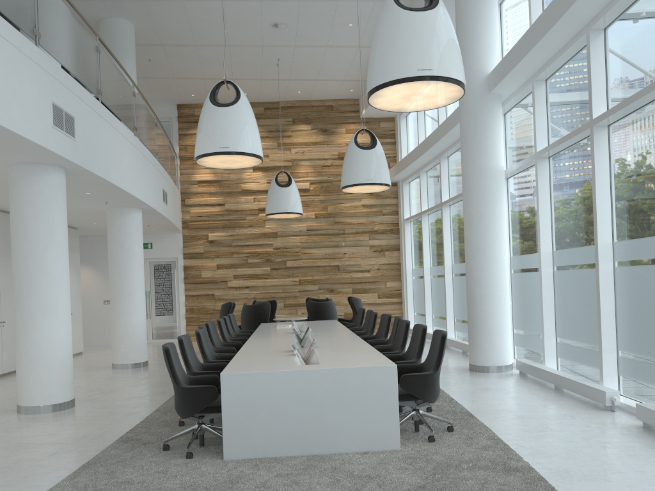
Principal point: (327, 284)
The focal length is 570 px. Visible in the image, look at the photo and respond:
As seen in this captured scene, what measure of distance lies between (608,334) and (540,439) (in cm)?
205

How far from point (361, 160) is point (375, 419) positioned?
18.6ft

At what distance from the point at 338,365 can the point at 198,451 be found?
1.47 meters

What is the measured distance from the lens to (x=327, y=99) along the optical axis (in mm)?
16055

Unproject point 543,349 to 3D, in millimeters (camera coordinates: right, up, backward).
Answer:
(3059, -916, -8037)

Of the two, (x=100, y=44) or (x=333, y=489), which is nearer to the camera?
(x=333, y=489)

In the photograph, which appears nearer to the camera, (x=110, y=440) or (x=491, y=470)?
(x=491, y=470)

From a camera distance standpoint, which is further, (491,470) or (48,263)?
(48,263)

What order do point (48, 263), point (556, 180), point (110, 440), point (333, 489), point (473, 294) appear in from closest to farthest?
point (333, 489), point (110, 440), point (48, 263), point (556, 180), point (473, 294)

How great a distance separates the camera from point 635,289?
19.6 feet

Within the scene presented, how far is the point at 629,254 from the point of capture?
608 cm

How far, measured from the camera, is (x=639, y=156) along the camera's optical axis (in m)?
5.80

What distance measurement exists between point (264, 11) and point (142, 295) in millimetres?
5914

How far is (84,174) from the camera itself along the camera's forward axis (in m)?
7.82

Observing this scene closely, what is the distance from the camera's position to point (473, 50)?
873cm

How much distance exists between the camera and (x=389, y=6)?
4.87 meters

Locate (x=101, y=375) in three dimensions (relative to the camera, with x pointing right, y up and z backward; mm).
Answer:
(-4014, -1613, -10071)

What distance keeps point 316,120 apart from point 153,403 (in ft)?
35.6

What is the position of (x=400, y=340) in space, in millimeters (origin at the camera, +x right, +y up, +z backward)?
(899, -684, -6964)

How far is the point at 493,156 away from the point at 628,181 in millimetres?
2881

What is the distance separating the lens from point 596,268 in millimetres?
6464

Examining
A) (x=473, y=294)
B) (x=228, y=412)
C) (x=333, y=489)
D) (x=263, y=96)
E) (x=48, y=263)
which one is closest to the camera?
(x=333, y=489)

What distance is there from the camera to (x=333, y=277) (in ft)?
52.7
